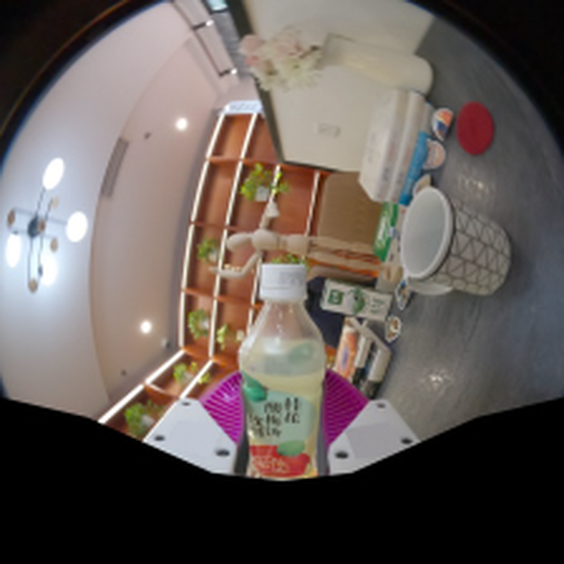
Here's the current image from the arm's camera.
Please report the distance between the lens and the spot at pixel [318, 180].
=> ~2298 mm
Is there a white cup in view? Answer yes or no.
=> yes
